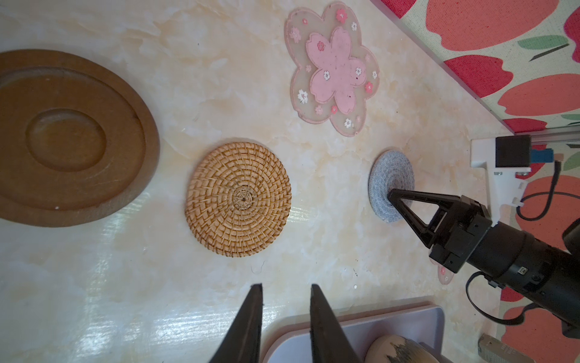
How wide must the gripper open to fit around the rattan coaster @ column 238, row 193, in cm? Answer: 10.5 centimetres
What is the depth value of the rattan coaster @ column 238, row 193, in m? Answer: 0.201 metres
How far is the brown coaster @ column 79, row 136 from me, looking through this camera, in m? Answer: 0.145 metres
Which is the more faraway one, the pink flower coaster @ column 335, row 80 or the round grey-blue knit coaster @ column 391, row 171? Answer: the round grey-blue knit coaster
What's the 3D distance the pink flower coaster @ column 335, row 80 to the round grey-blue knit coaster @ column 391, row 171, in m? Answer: 0.157 metres
